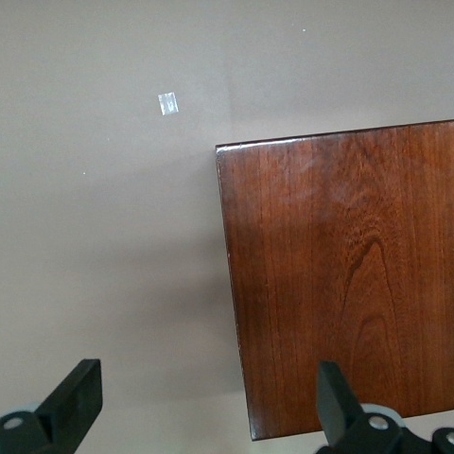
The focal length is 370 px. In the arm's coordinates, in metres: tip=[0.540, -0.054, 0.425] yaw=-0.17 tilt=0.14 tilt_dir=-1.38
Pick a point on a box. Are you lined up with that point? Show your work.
Box: pixel (344, 274)
Going straight down, the gripper lands at: (213, 211)
Offset right in the image ≈ 0.140 m
Offset up in the image ≈ -0.038 m
Image right, in the arm's axes = (cos(yaw), sin(yaw)) = (cos(-0.17), sin(-0.17)) = (0.986, -0.169)
Image up, in the arm's axes = (-sin(yaw), cos(yaw)) = (0.169, 0.986)
Move = offset right · image right + offset up · image up = 0.140 · (0.986, -0.169) + (-0.038) · (0.169, 0.986) = (0.132, -0.061) m
Goal = tip + move = (0.540, -0.054) + (0.132, -0.061) = (0.672, -0.115) m
Distance to move = √(0.132² + (-0.061)²) = 0.145 m
Lined up (within 0.02 m)? 0.145 ≥ 0.02, so no
